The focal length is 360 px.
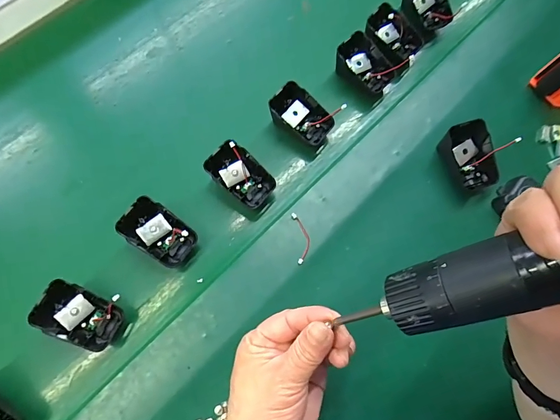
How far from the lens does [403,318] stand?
18.0 centimetres

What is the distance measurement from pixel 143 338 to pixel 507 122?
45.5 centimetres

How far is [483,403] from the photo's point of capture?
1.000 feet

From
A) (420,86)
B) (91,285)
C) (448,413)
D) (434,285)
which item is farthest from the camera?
(420,86)

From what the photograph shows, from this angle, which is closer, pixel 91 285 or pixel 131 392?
pixel 131 392

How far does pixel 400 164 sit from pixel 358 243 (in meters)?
0.103

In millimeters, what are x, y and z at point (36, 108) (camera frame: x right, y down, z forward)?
(-316, -131, 476)

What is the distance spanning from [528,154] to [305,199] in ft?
0.875

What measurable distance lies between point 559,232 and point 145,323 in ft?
1.092

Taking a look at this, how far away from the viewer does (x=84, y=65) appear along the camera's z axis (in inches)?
18.33

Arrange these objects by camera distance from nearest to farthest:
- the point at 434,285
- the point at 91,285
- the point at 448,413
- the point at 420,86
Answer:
the point at 434,285 < the point at 448,413 < the point at 91,285 < the point at 420,86

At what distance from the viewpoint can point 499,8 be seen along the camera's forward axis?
18.46 inches

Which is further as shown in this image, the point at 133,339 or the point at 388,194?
the point at 388,194

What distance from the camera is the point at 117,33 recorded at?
466 millimetres

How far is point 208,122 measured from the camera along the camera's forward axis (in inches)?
19.24

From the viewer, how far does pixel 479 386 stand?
0.308 metres

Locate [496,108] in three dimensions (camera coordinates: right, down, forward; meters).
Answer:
(0.252, -0.118, 0.416)

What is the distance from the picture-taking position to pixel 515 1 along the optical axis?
1.546ft

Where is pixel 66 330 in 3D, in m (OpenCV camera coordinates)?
(-0.193, 0.109, 0.331)

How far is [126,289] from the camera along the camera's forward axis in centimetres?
36.8

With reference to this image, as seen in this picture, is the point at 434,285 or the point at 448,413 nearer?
the point at 434,285

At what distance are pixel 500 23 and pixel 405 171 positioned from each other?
259mm

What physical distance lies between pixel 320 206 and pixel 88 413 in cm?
28.3
